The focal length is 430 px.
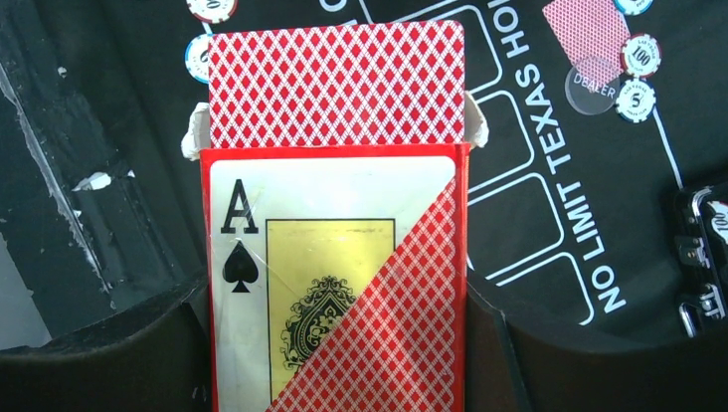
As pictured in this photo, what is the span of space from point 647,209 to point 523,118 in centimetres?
15.0

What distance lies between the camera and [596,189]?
1.324 feet

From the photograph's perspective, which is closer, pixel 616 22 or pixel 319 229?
pixel 319 229

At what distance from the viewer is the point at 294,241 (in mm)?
103

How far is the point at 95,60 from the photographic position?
32.7cm

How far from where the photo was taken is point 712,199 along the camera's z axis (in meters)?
0.384

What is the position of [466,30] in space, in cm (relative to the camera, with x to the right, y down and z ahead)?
(8.8, -15.1, 37.4)

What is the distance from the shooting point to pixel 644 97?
404 millimetres

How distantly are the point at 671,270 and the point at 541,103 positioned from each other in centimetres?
20.5

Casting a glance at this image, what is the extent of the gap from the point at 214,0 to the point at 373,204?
12.31 inches

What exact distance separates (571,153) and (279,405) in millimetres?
371

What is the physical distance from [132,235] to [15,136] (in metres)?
0.117

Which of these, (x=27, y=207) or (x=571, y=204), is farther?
(x=571, y=204)

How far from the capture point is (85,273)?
0.335 m

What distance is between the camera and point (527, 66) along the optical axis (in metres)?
0.385

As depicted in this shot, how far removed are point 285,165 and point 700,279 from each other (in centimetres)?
43.9

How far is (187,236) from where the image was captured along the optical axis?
0.347 m

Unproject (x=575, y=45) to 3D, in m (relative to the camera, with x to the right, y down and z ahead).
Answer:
(0.188, -0.144, 0.392)

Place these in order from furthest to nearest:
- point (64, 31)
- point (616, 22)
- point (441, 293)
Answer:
point (616, 22) > point (64, 31) > point (441, 293)

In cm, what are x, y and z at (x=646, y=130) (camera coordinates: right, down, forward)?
(26.1, -6.9, 40.8)

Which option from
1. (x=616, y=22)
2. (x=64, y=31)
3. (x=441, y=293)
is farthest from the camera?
(x=616, y=22)

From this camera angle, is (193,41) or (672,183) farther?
(672,183)

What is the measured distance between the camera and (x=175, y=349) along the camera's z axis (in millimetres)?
70
